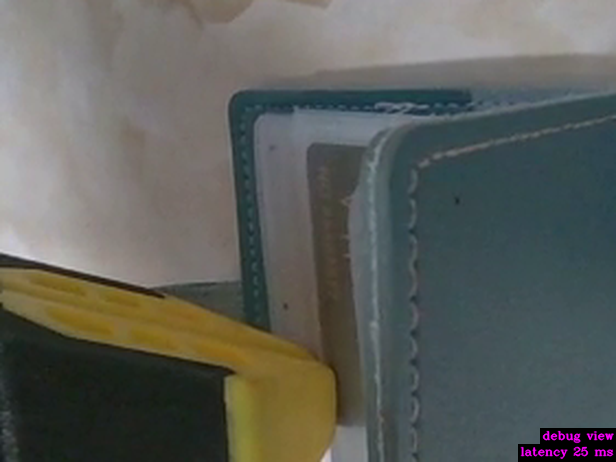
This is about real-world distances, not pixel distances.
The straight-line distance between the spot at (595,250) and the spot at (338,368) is 0.066 m.
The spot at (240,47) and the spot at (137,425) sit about 0.087 m from each other.
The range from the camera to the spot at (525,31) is 0.139 m.
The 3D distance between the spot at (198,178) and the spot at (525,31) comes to 0.088 m.
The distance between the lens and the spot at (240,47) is 0.183 m.
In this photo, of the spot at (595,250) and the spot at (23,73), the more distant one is the spot at (23,73).
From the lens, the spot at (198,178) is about 0.200 m away.
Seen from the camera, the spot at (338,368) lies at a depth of 0.168 m.
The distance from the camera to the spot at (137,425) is 0.126 m.
